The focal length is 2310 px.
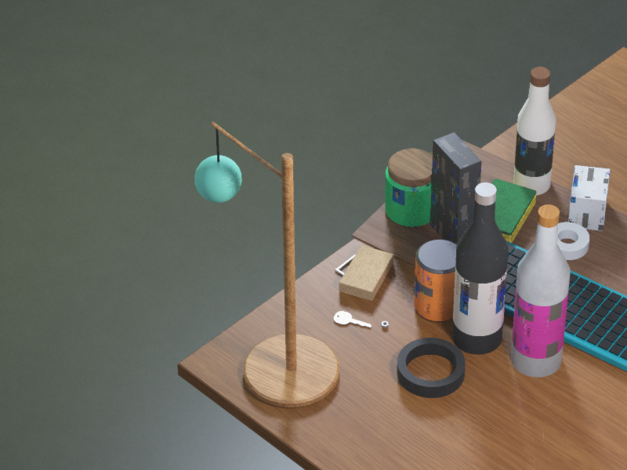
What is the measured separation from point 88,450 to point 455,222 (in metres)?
1.08

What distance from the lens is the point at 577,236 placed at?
3.63 m

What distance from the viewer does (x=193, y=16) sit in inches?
208.56

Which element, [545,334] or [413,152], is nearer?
[545,334]

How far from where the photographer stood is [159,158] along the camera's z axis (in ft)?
16.21

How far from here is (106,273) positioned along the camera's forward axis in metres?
4.68

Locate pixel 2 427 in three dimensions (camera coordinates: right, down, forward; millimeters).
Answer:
(-590, 365, 4385)

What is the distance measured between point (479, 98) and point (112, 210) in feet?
2.83

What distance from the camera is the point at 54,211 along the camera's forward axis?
4821 mm

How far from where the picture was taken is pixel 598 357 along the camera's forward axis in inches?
136.15

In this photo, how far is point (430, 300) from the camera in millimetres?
3490

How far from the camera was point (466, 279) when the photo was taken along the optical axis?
11.068ft

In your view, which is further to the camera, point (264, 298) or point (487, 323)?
point (264, 298)

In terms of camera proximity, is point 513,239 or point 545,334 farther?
point 513,239

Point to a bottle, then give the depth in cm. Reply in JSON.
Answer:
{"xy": [535, 135], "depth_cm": 363.7}

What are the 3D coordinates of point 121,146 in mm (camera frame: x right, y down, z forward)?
(-412, -190, 4969)

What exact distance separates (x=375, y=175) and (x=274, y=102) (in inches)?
12.81

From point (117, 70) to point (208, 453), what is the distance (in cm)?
115.8
